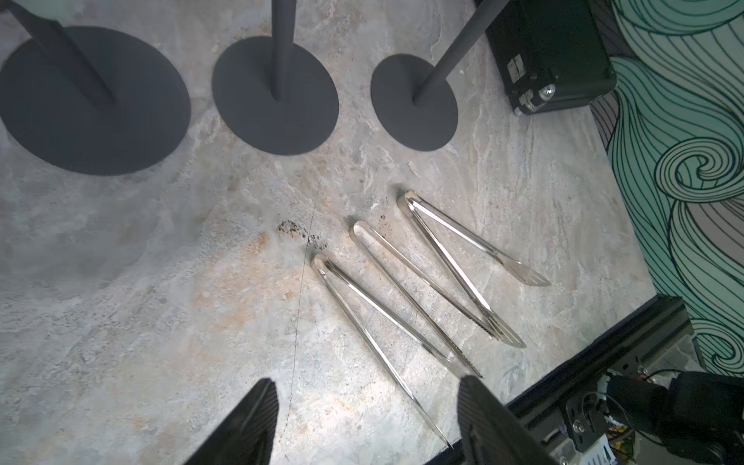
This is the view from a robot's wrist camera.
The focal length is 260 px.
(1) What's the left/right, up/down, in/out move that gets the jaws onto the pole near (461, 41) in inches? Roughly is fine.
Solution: 4 right, 6 up, 12 forward
